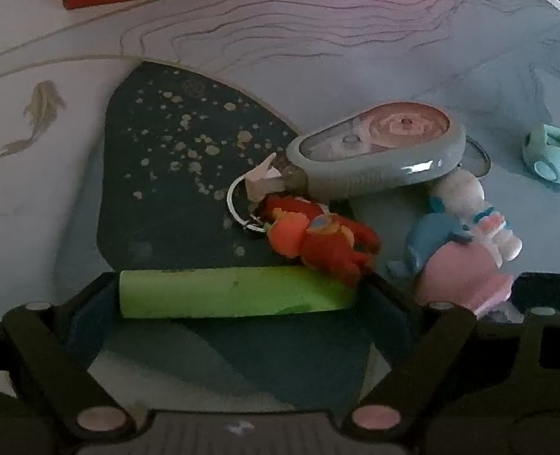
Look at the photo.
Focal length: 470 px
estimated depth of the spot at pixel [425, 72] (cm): 24.2
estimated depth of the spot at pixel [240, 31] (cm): 24.0
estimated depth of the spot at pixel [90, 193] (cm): 17.6
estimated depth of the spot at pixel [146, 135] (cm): 19.5
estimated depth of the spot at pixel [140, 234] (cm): 17.0
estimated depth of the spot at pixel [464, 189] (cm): 17.7
